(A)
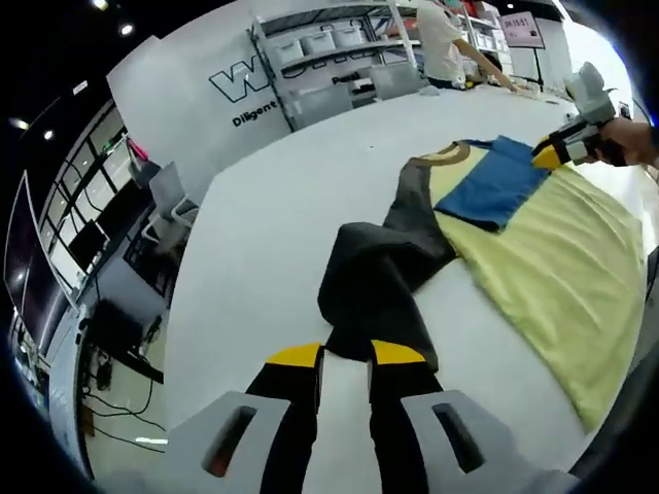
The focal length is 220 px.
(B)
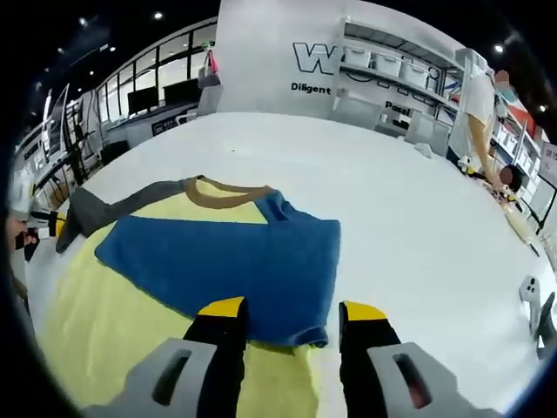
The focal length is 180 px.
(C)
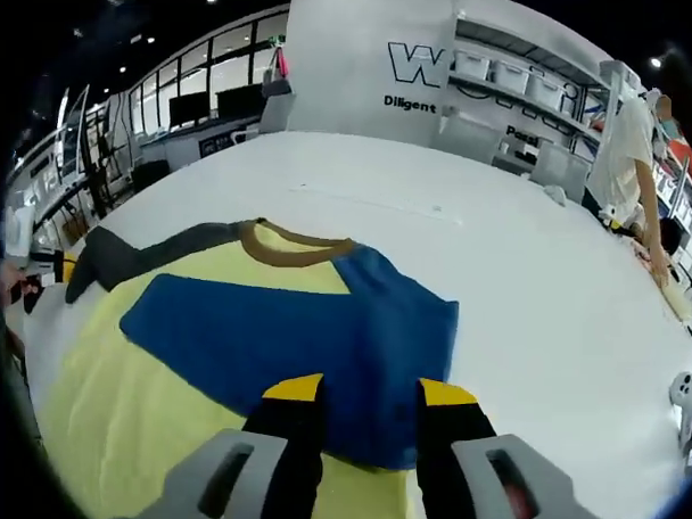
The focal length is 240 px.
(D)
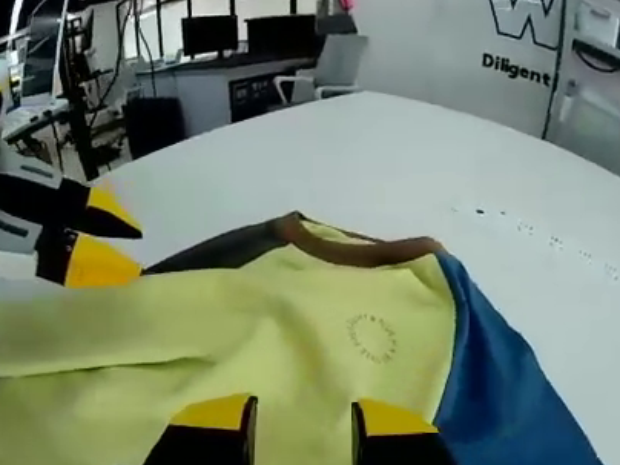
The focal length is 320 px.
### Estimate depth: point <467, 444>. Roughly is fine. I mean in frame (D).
~130 mm

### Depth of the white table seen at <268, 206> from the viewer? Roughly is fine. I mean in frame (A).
~403 mm

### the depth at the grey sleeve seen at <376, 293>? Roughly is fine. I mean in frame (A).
~152 mm

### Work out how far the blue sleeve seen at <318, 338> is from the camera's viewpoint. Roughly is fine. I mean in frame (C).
~170 mm

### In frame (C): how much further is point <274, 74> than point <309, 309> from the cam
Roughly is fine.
~1670 mm

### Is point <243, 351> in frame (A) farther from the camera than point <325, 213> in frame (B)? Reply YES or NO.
NO

